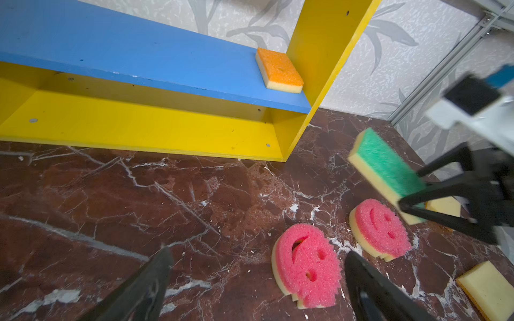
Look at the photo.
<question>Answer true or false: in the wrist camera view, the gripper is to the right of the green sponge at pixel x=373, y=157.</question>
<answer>False</answer>
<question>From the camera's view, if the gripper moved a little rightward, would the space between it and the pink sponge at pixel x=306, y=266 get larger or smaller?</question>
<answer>Smaller</answer>
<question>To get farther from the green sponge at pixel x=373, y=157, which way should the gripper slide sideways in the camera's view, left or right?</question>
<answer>Left</answer>
